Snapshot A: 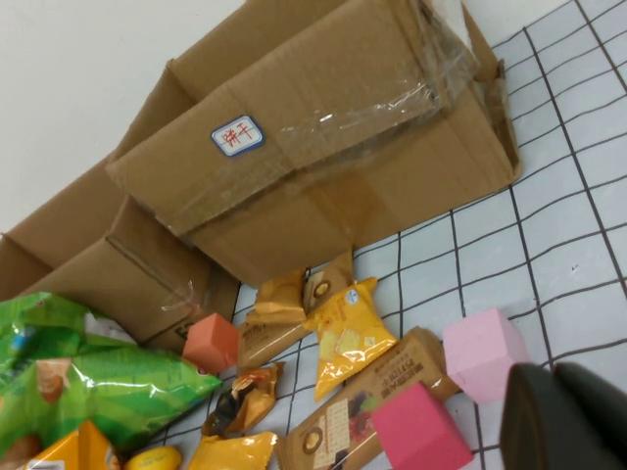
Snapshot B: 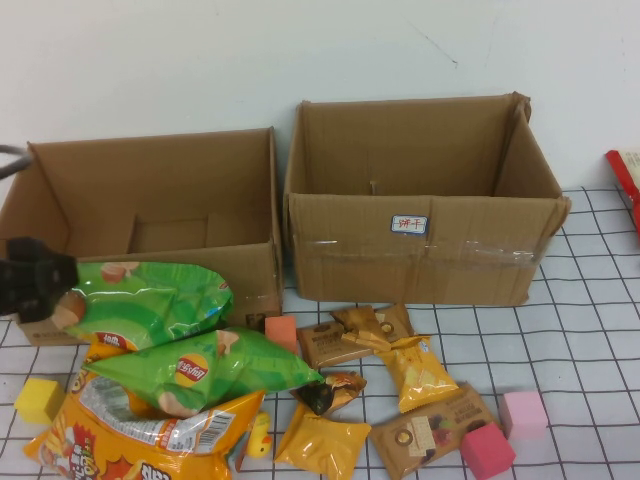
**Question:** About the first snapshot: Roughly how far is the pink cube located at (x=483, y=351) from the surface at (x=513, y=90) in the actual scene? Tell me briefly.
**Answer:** About 28.8cm apart.

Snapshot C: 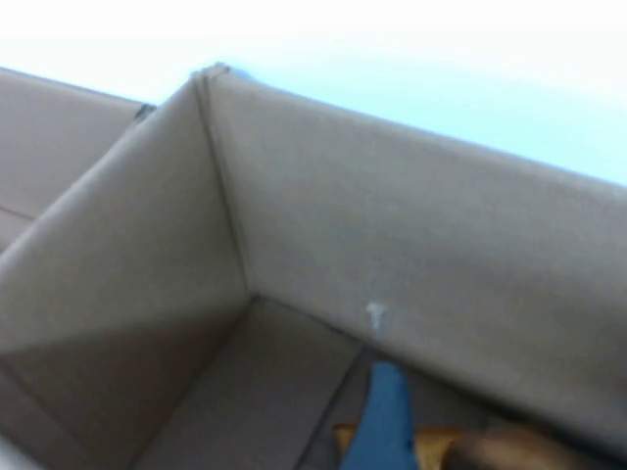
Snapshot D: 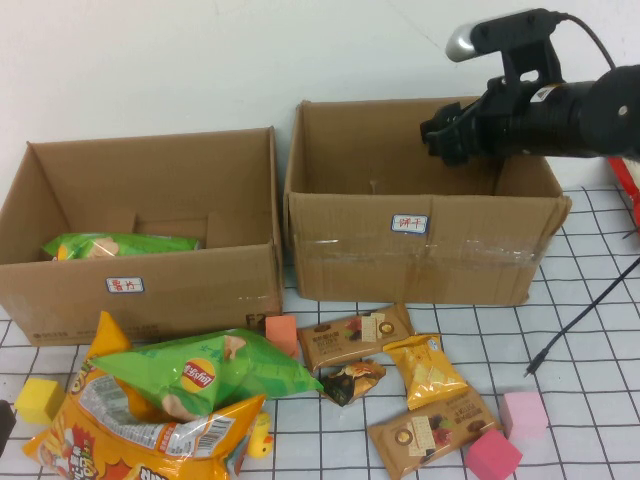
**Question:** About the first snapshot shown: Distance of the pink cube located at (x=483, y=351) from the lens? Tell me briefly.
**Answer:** 33.2cm, roughly.

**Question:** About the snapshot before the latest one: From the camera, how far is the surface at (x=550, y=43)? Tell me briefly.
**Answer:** Roughly 20.8cm from the viewpoint.

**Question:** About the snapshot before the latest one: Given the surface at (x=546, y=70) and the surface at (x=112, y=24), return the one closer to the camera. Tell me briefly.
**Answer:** Looks like the surface at (x=546, y=70).

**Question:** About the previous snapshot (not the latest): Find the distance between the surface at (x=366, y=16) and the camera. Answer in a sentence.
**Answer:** The depth is 22.6cm.

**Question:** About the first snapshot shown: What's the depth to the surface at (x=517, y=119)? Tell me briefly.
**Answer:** Somewhere near 49.9cm.

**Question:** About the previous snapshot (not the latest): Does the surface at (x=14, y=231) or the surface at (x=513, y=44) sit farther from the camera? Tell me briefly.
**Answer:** Looks like the surface at (x=14, y=231).

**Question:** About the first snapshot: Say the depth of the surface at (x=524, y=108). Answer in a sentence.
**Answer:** The camera is 50.3cm from the surface at (x=524, y=108).

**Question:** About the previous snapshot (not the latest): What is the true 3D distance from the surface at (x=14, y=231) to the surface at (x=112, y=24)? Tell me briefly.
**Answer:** Roughly 21.0cm.

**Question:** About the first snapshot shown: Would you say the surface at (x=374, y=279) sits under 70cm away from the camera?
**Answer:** Yes

